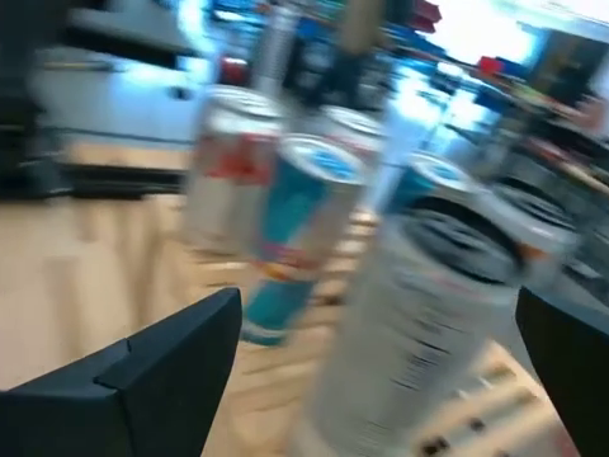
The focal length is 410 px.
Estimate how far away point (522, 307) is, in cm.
10.5
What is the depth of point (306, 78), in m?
3.780
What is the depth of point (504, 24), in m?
3.389
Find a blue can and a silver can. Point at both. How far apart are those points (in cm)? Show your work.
Blue can: pixel (319, 178), depth: about 21.1 cm
Silver can: pixel (242, 126), depth: about 28.1 cm
Gap in the image plane: about 7.2 cm
Depth gap = 28.1 - 21.1 = 7.0 cm
Total distance = sqrt(gap in the image plane^2 + depth gap^2) = sqrt(7.2^2 + 7.0^2) = 10.0 cm
